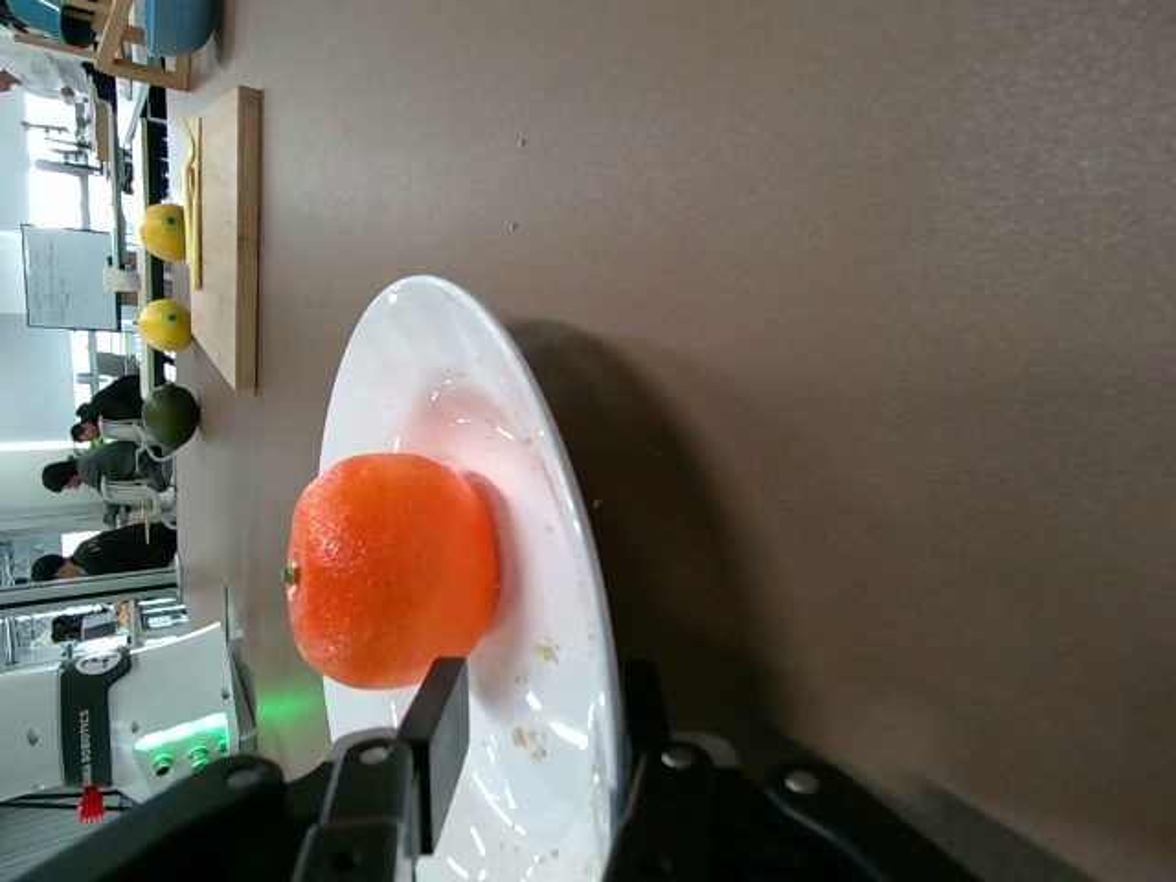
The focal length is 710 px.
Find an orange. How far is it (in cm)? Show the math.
Location: (394, 555)
Endpoints: (392, 454), (392, 686)
Apparent size = 686 - 454 = 232 px
True size ≈ 6.6 cm
Distance = focal length × true size / apparent size = 710 × 6.6 / 232 = 20.2 cm
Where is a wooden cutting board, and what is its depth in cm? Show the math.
Location: (230, 124)
Endpoints: (223, 373), (229, 92)
Apparent size = √((229 - 223)² + (373 - 92)²) = 281 px
True size ≈ 23.7 cm
Distance = focal length × true size / apparent size = 710 × 23.7 / 281 = 59.9 cm
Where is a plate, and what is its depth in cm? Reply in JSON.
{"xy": [434, 381], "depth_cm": 22.5}
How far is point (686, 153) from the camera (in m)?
0.160
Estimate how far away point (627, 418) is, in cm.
18.1
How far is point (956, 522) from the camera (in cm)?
11.3
